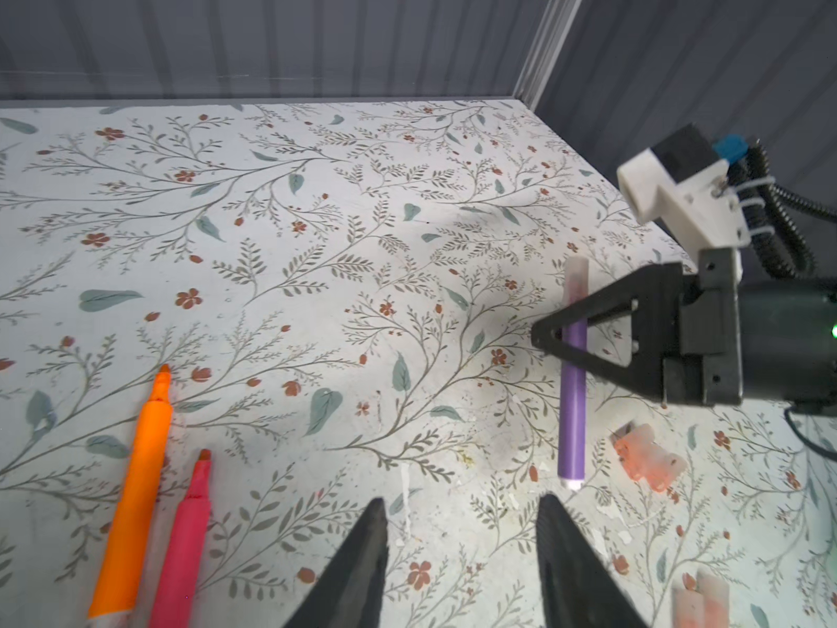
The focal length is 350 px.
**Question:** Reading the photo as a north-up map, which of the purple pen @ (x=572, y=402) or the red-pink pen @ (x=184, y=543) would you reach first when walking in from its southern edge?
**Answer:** the red-pink pen

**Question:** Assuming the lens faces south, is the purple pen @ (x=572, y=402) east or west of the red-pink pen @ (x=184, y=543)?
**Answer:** west

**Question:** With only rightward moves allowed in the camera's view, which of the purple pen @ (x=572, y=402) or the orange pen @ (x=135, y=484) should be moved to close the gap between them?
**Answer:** the orange pen

